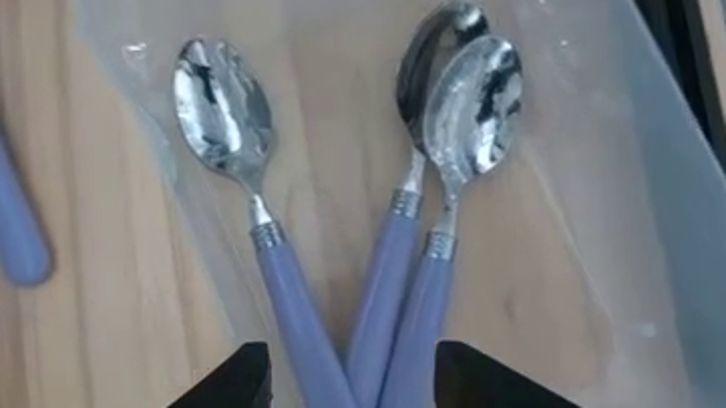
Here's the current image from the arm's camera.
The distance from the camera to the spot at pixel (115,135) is 0.249 m.
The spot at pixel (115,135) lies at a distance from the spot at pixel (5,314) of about 0.081 m.
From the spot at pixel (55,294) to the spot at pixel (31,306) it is 0.010 m.
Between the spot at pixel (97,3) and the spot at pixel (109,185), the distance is 0.076 m.
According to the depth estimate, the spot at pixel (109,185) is 0.245 m from the camera.
